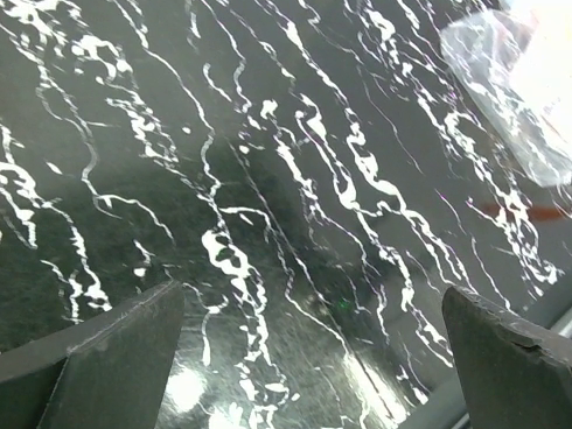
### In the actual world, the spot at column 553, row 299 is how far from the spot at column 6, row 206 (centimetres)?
~49.6cm.

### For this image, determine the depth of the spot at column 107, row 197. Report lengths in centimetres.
~33.7cm.

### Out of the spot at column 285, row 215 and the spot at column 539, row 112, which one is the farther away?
The spot at column 539, row 112.

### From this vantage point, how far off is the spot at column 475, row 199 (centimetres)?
~46.8cm.

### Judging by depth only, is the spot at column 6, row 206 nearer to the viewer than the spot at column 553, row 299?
Yes.

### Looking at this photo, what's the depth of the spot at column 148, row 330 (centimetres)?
~11.8cm.

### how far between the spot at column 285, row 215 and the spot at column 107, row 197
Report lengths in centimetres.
~13.6cm.

